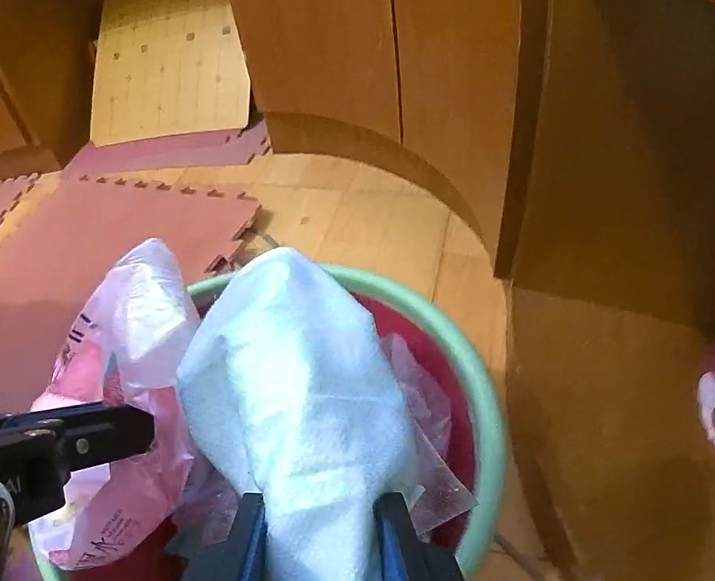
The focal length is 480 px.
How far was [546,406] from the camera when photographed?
0.350 metres

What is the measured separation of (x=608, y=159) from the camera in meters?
0.306

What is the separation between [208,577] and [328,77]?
69.0 cm

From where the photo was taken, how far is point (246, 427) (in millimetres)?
128

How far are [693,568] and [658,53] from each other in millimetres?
358

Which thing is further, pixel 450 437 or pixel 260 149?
pixel 260 149

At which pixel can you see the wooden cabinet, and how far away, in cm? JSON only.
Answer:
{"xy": [675, 175], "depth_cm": 29.1}

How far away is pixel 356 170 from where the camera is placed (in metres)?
0.793

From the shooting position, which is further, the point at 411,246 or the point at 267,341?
the point at 411,246

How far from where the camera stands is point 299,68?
0.673m

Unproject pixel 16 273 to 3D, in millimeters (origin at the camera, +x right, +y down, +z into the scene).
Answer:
(-634, -61, 727)

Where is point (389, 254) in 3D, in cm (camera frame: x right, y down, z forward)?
(4.4, -5.0, 65.1)

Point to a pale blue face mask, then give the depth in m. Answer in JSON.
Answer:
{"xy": [302, 392], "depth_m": 0.127}

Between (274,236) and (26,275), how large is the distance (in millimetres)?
475

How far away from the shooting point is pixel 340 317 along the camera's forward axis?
0.505ft

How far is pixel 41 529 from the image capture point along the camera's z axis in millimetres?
142

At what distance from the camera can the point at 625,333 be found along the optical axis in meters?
0.385

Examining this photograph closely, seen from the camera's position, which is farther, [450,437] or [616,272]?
[616,272]

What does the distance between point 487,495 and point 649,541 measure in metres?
0.207
